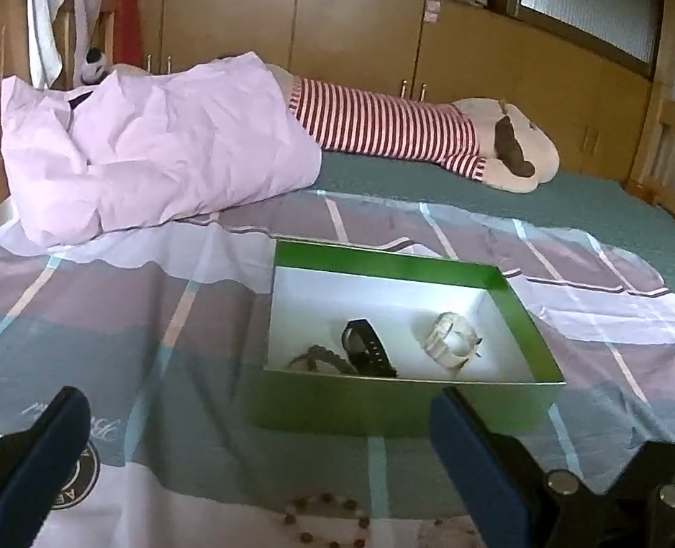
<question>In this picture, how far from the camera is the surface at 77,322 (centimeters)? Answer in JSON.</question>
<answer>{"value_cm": 40.0}</answer>
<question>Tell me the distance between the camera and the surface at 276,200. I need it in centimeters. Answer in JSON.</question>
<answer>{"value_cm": 74.8}</answer>
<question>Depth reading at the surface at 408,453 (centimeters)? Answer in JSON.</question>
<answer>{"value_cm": 35.6}</answer>
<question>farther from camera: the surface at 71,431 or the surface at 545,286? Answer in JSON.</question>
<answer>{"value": "surface at 545,286"}</answer>
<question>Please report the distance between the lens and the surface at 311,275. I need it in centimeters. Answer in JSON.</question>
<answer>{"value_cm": 50.5}</answer>
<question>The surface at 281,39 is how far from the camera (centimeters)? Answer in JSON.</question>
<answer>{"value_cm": 113.6}</answer>
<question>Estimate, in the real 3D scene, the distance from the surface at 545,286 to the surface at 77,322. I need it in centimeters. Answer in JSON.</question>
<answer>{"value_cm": 65.8}</answer>
